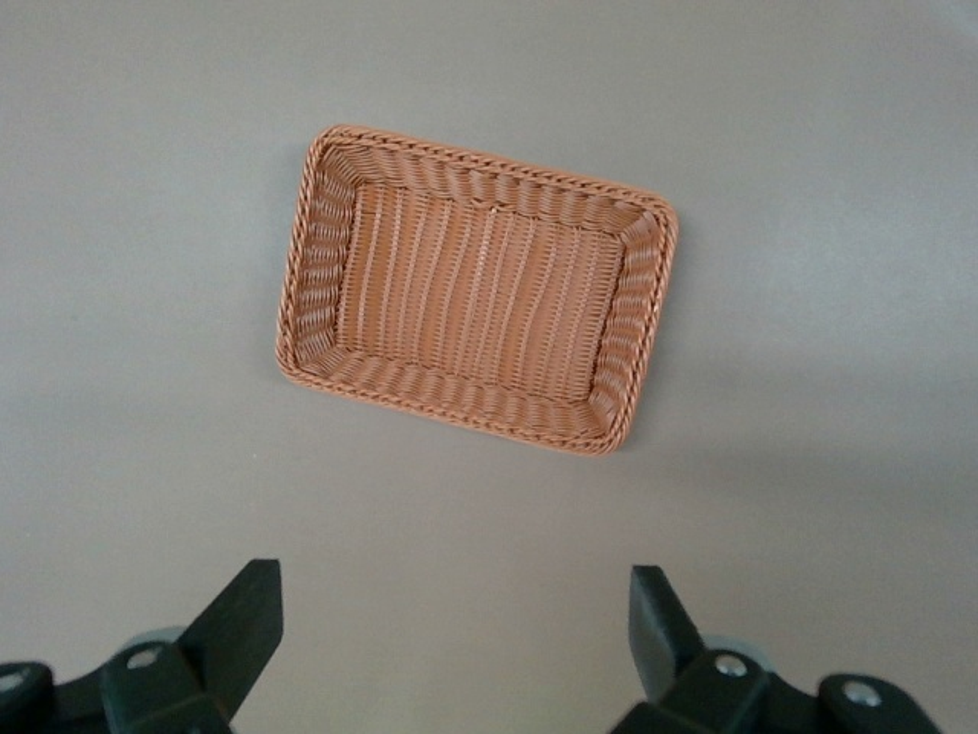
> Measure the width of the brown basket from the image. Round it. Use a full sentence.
From the image, the width of the brown basket is estimated at 34 cm.
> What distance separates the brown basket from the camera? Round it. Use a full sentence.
The distance from the camera to the brown basket is 58 cm.
